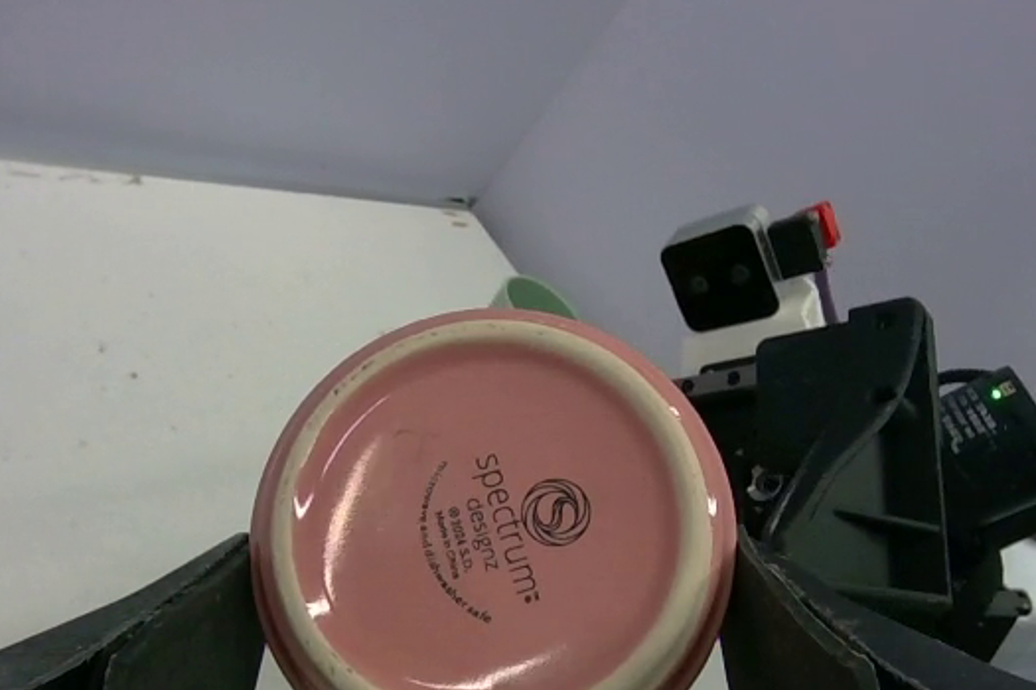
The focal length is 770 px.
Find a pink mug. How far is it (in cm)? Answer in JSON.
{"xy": [494, 539], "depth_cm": 12.8}
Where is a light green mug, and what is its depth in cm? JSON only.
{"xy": [521, 292], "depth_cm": 67.6}
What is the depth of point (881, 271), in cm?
77.3
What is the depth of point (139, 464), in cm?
48.3
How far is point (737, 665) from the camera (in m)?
0.126
